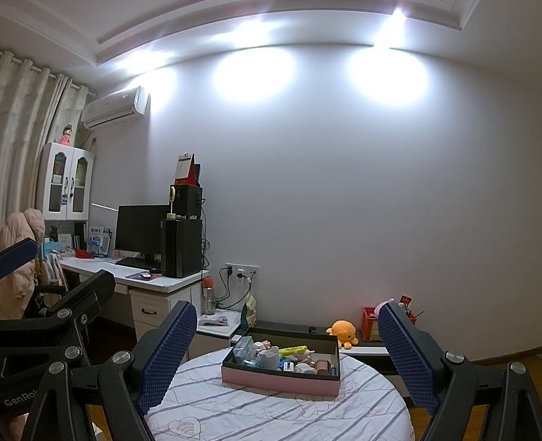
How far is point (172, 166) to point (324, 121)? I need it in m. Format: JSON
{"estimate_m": 1.21}

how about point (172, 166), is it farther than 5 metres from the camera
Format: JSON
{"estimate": false}

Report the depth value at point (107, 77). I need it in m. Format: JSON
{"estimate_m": 2.01}

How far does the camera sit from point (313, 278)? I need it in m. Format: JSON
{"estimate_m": 1.67}

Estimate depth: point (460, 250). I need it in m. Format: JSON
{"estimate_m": 1.46}

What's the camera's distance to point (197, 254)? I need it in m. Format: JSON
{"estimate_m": 1.70}

